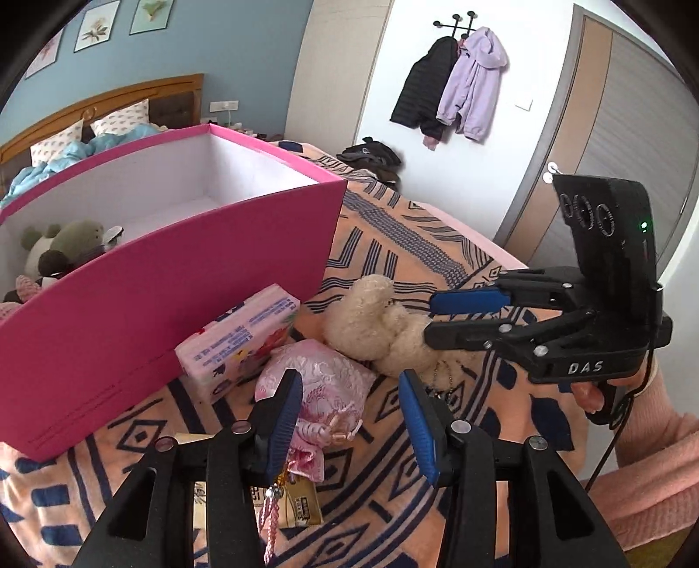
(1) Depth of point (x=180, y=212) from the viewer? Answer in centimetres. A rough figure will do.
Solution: Looks like 27cm.
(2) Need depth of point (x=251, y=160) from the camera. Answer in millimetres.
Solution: Somewhere near 219mm.
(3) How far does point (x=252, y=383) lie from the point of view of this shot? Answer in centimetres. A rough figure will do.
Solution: Approximately 16cm.
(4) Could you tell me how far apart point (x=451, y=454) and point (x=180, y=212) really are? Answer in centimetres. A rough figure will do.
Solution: Straight line: 36cm.
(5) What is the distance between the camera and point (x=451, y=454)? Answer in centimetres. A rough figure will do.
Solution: That's 7cm.
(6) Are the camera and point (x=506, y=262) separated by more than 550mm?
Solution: No
